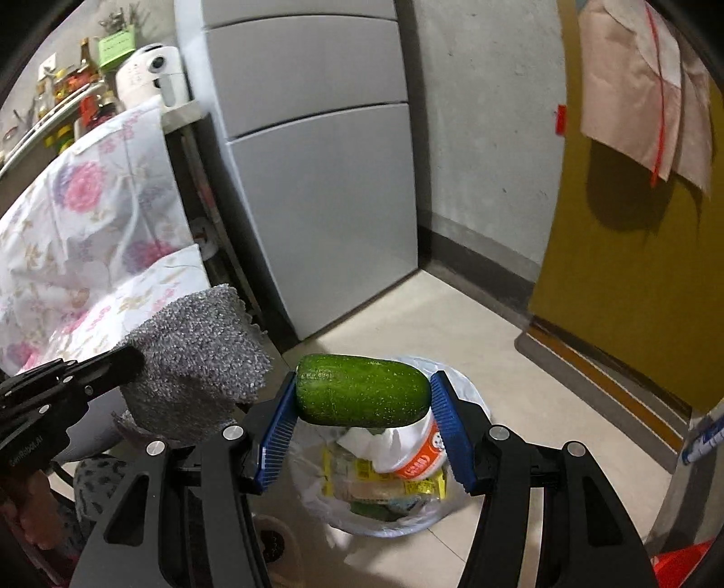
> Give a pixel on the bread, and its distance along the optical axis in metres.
Bread not found
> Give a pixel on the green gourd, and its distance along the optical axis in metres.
(362, 391), 0.108 m
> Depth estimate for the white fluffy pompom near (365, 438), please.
Not in view
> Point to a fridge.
(317, 203)
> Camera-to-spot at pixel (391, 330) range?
About 0.842 m
